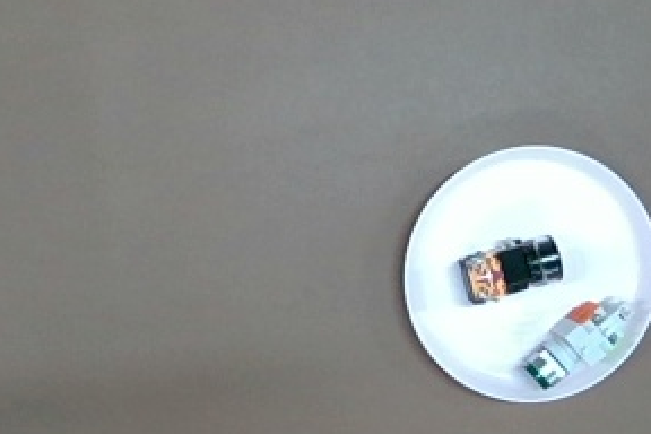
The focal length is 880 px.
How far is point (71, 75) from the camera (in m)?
0.628
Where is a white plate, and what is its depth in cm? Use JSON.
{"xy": [525, 191], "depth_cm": 63.4}
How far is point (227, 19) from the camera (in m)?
0.623
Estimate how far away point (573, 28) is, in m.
0.624
